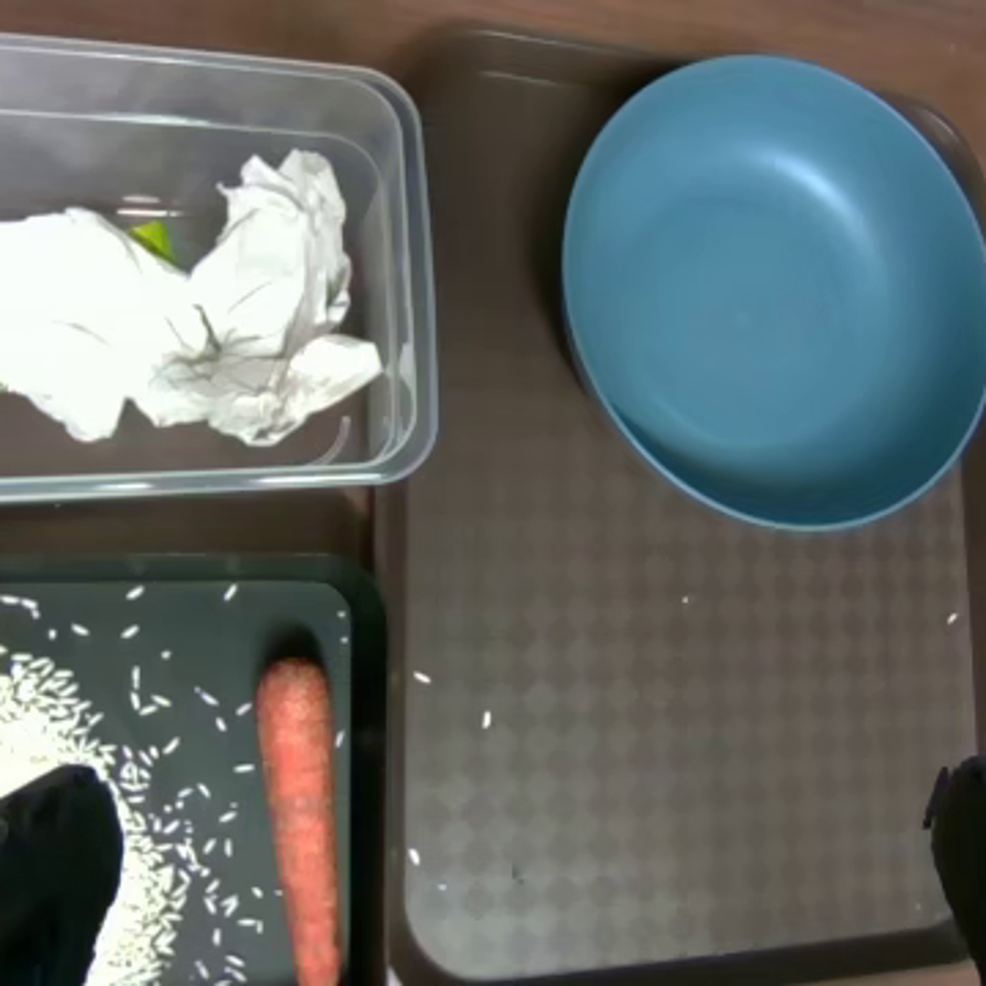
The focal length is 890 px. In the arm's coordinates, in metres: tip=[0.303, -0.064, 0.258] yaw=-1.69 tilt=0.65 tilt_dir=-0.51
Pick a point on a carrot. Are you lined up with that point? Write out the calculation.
Carrot: at (288, 694)
Spot straight below the gripper: (324, 670)
Error right in the image ≈ -0.014 m
Error up in the image ≈ -0.007 m
Image right, in the arm's axes = (cos(yaw), sin(yaw)) = (cos(-1.69), sin(-1.69)) = (-0.119, -0.993)
Image up, in the arm's axes = (-sin(yaw), cos(yaw)) = (0.993, -0.119)
Move = error right × image right + error up × image up = -0.014 × (-0.119, -0.993) + (-0.007) × (0.993, -0.119) = (-0.005, 0.015) m
Goal = tip + move = (0.303, -0.064) + (-0.005, 0.015) = (0.298, -0.049) m
Distance to move = √((-0.005)² + 0.015²) = 0.016 m
Lined up (within 0.02 m)? 0.016 < 0.02, so yes
